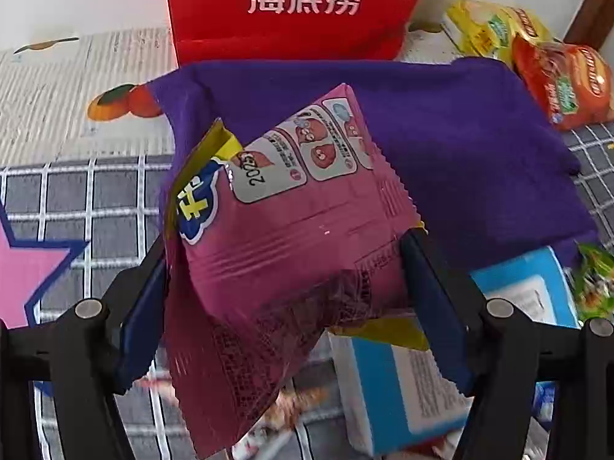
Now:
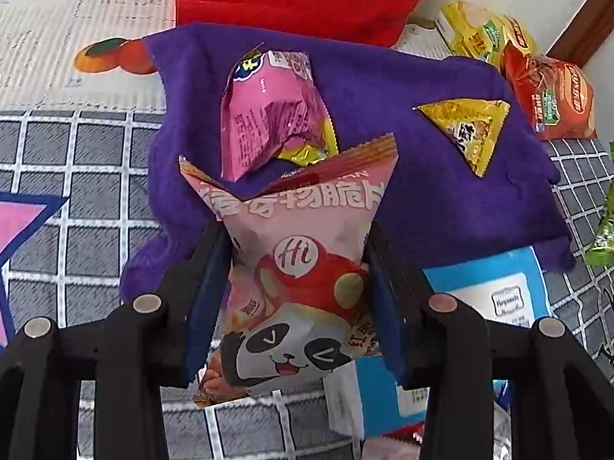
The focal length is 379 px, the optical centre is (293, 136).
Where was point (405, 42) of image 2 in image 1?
[411, 50]
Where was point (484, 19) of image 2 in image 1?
[488, 15]
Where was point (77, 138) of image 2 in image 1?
[94, 185]
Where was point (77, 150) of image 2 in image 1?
[95, 196]
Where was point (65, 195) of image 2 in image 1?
[87, 238]
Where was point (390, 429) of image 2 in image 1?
[401, 444]
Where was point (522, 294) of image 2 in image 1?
[540, 297]
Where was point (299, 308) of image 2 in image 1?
moved
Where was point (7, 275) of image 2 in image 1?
[38, 314]
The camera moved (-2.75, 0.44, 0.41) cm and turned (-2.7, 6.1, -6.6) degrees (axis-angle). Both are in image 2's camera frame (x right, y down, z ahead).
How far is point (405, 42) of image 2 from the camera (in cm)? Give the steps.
In image 1: (411, 50)
Lens distortion: too large to triangulate
Depth by eye: about 43.1 cm
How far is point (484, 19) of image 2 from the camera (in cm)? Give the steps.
In image 1: (488, 15)
Lens distortion: too large to triangulate
Depth by eye: about 41.4 cm
